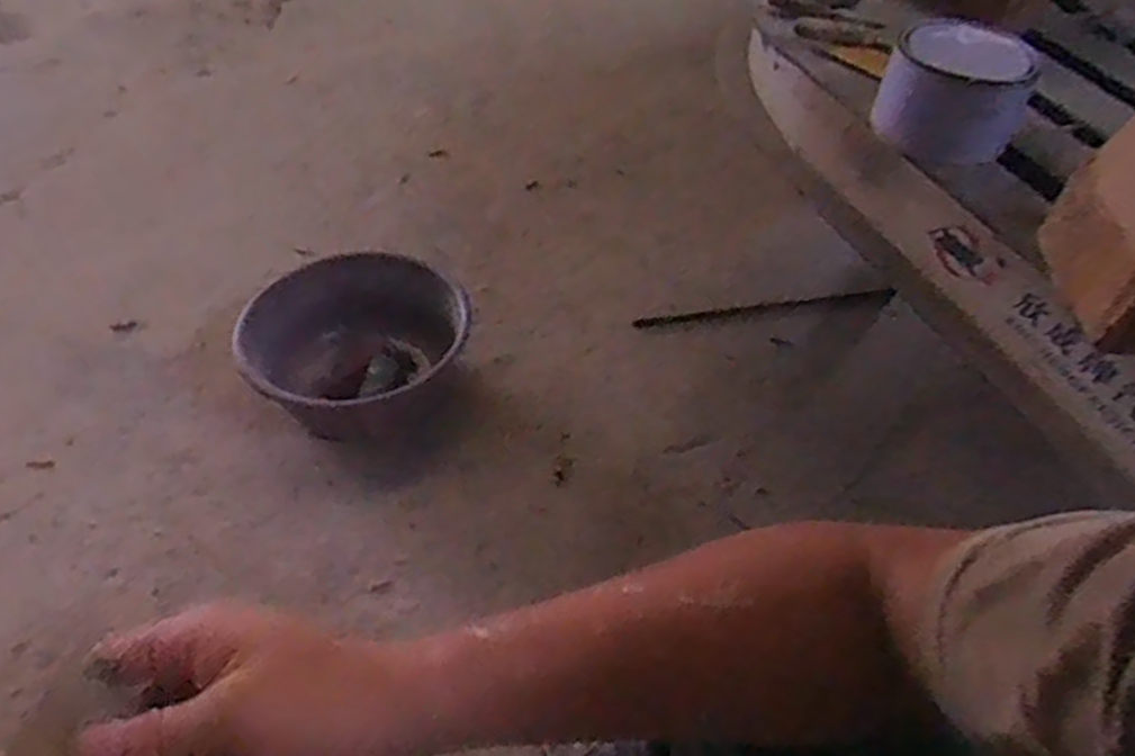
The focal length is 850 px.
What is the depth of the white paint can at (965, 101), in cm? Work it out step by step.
Edges: (885, 68), (1024, 117)
Actual span: about 15.0 cm
Apparent span = sqrt((1024 - 885)^2 + (117 - 68)^2) = 147 px
Depth = focal length * actual span / apparent span = 850 * 15.0 / 147 = 86.7 cm
